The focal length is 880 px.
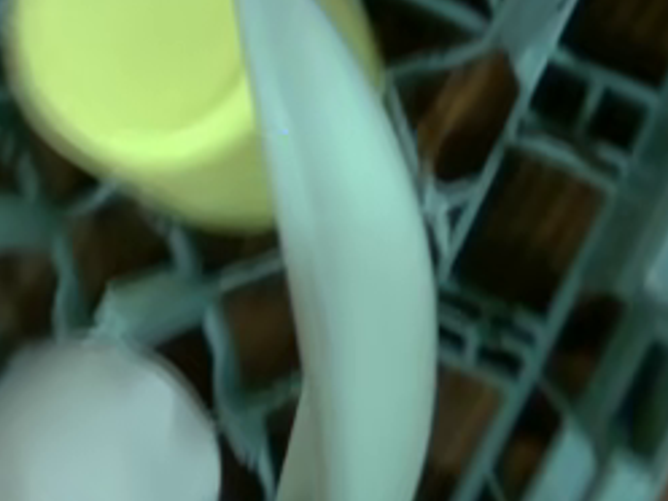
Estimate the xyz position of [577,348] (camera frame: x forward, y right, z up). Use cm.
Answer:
(24.4, 6.6, -2.7)

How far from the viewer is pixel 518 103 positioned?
24.9cm

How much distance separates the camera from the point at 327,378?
0.071m

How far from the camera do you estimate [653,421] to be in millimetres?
180

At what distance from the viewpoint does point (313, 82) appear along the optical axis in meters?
0.061

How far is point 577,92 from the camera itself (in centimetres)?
25.2

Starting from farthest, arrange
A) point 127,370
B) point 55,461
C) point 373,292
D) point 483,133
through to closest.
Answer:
point 483,133
point 127,370
point 55,461
point 373,292

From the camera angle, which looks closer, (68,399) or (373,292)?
(373,292)

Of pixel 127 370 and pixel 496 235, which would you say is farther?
pixel 496 235

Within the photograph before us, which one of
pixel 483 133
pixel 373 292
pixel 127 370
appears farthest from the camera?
pixel 483 133

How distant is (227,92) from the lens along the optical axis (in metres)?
0.155

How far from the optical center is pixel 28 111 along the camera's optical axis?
0.855 ft

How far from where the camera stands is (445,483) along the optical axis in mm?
267

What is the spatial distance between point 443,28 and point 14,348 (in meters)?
0.168

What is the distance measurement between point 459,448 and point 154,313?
101mm

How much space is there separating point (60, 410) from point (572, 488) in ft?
0.403

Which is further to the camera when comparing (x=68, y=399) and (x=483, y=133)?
(x=483, y=133)

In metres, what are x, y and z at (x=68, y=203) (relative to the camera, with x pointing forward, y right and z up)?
(0.269, -0.083, 0.015)

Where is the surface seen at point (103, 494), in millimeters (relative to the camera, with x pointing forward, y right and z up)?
(201, -54, -57)

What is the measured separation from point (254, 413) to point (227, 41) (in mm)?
135

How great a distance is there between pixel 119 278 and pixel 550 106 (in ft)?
0.463

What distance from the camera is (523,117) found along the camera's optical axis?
0.823ft
